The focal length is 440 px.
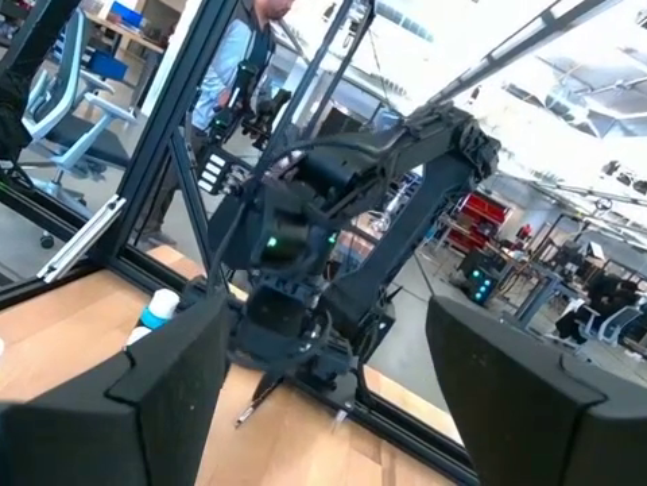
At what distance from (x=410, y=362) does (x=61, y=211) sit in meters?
2.991

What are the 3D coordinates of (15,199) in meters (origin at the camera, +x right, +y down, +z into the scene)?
(-0.471, -0.067, 0.632)

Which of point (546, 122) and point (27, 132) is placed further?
point (546, 122)

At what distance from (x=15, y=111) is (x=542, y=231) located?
5.438 meters

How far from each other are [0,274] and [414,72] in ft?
13.256

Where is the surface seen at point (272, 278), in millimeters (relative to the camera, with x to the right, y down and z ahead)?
(-48, 33, 409)

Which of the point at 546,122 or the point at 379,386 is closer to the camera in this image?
the point at 379,386

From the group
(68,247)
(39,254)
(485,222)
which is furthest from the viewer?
(485,222)

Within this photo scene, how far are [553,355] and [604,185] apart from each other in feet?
18.533

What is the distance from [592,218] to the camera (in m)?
5.018

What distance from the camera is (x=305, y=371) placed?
2.028 feet

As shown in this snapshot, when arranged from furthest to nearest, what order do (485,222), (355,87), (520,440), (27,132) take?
(485,222) > (355,87) > (27,132) > (520,440)

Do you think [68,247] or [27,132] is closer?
[68,247]

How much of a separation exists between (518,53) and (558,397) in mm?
3717

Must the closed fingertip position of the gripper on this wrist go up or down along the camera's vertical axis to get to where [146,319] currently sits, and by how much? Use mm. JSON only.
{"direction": "down", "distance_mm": 62}

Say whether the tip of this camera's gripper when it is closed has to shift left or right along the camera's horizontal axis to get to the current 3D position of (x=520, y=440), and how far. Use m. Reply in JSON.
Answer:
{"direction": "right", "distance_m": 0.030}

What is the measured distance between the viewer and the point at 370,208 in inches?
15.90

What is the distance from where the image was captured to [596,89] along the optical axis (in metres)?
4.597

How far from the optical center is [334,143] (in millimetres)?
417

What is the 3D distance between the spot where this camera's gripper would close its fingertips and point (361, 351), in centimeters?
52.2

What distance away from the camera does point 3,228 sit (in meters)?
2.028

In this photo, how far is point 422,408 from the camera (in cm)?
76.7

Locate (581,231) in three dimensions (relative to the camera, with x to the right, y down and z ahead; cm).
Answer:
(286.6, -12.9, 507.7)

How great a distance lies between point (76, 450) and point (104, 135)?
8.206 feet

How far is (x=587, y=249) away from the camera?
5.079m

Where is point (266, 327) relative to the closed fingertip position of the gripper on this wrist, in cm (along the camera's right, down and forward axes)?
(-5.2, 5.5, 26.5)

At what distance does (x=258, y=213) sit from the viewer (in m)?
0.352
